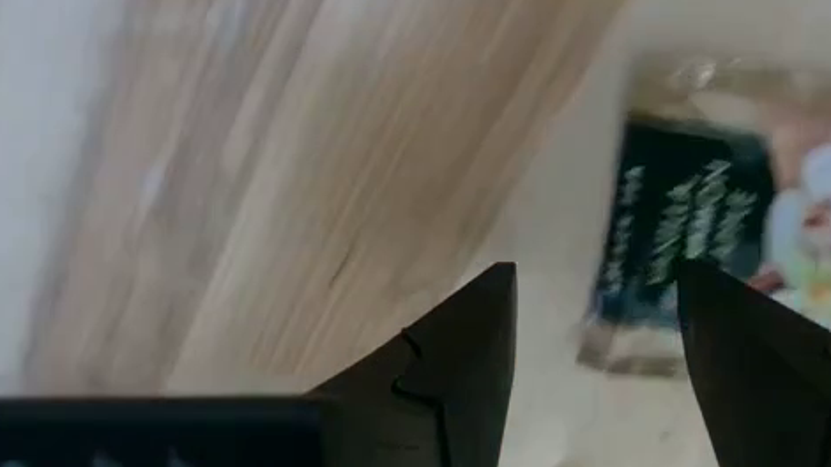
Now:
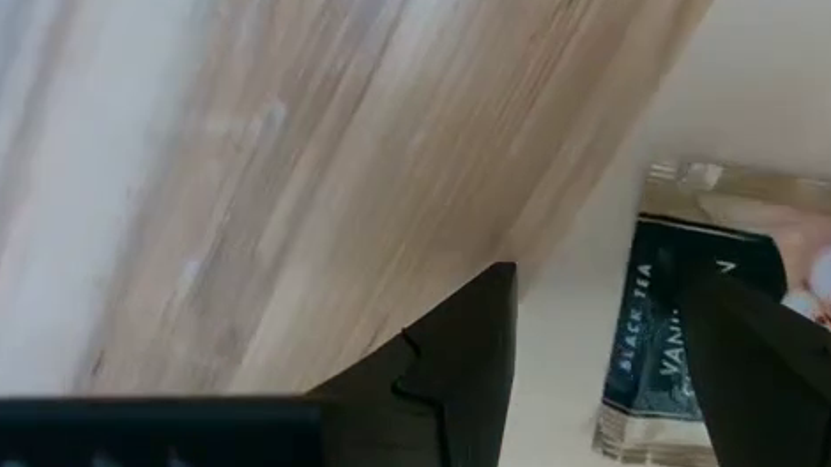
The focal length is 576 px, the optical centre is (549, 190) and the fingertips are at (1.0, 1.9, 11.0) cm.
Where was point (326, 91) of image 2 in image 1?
out of view
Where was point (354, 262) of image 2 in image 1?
[325, 173]
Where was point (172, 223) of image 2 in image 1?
[128, 133]
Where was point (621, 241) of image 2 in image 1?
[608, 137]
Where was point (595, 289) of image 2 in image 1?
[581, 188]
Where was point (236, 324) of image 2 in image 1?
[204, 242]
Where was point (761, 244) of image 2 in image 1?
[751, 146]
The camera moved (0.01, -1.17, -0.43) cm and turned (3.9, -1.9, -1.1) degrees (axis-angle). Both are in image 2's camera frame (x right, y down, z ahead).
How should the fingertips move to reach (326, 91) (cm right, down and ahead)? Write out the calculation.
Same point in image 1: out of view, so can't triangulate
Depth: about 10.9 cm
Right of the camera = (x - centre x) * depth / focal length = (326 - 549) * 10.9 / 576 = -4.2 cm
Down from the camera = (y - centre y) * depth / focal length = (91 - 190) * 10.9 / 576 = -1.9 cm
From the fingertips = (right, down, depth) - fingertips = (-4.2, -1.9, 10.9) - (1.0, 1.9, 11.0) = (-5.2, -3.8, -0.1) cm
Would the fingertips close on that exact spot? no
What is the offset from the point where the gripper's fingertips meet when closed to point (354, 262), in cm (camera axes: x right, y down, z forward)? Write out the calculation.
Same point in image 1: (325, 173)
Lens distortion: small
With the camera's turn undone = (325, 173) rotated by (-3.9, 1.9, 1.1) degrees = (347, 208)
Parallax in y = 208 - 262 = -54 px
Pixels from centre = 208 - 190 = 18 px
Depth = (focal length * move down - pixels from centre * move ahead) / parallax = (576 * (-1.17) - 18 * (-0.43)) / (-54) = (-673.92 - (-7.74)) / (-54) = -666.18 / (-54) = 12.3 cm
Right of the camera = (x - centre x) * depth / focal length = (354 - 549) * 12.3 / 576 = -4.2 cm
Down from the camera = (y - centre y) * depth / focal length = (262 - 190) * 12.3 / 576 = 1.5 cm
From the fingertips = (right, down, depth) - fingertips = (-4.2, 1.5, 12.3) - (1.0, 1.9, 11.0) = (-5.2, -0.4, 1.3) cm
Would the fingertips close on that exact spot? no
